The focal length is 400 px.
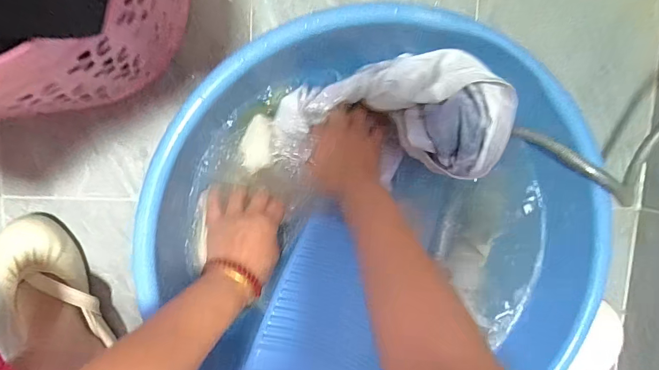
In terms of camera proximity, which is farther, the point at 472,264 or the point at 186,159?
the point at 472,264

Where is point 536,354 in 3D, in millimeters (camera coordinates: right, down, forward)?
(242, 198, 462)

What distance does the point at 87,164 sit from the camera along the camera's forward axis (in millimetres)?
511

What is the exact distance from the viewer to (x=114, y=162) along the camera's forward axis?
1.691ft

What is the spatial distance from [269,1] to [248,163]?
0.23 m

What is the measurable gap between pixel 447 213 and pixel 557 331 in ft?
0.58

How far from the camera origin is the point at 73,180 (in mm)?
511

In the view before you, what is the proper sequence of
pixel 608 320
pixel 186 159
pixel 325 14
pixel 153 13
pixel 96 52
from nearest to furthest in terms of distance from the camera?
pixel 96 52, pixel 153 13, pixel 325 14, pixel 186 159, pixel 608 320

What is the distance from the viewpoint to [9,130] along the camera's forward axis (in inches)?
19.64

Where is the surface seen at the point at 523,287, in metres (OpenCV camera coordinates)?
(0.250, 0.132, 0.510)

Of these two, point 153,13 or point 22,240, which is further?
point 22,240

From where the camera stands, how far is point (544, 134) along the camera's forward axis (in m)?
0.42

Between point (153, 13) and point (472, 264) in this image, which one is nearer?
point (153, 13)

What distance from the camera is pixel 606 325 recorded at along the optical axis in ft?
1.84

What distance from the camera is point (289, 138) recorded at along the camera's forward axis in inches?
17.56

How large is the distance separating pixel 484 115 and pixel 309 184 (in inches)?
7.71

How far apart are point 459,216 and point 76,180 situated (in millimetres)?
492

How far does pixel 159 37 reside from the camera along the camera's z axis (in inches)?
15.17

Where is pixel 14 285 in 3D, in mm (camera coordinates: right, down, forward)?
(-382, 123, 483)

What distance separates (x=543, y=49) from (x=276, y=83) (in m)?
0.40

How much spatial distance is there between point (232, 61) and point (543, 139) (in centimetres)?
33.4

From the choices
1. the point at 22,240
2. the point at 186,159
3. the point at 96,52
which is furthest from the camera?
the point at 22,240

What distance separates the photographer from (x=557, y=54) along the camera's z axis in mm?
573
